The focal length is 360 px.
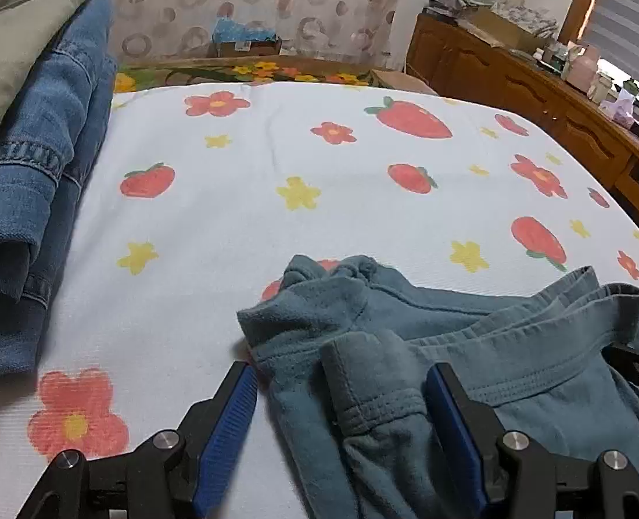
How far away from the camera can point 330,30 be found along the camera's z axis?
177.9cm

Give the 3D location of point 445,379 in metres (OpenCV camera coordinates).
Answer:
(0.036, 0.034, 0.095)

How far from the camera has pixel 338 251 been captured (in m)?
0.178

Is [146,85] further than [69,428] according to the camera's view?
Yes

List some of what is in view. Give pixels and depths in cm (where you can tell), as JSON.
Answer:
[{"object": "blue-grey pants", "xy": [466, 371]}, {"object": "cluttered wooden sideboard", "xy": [582, 121], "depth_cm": 108.1}]

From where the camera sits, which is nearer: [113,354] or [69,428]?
[69,428]

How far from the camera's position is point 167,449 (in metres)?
0.069

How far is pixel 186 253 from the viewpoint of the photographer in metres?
0.161

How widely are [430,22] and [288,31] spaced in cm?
84.3

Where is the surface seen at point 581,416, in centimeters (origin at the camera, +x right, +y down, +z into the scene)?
(11.5, 6.7, 11.7)

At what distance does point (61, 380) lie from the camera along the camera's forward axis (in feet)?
0.351

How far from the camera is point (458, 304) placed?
0.163 metres

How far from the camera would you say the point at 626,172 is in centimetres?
93.4

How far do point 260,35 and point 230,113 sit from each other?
1736 mm

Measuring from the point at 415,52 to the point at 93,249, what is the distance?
91.70 inches

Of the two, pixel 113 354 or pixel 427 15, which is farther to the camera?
pixel 427 15

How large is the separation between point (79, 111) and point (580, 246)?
340mm

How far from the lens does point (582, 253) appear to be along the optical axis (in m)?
0.227
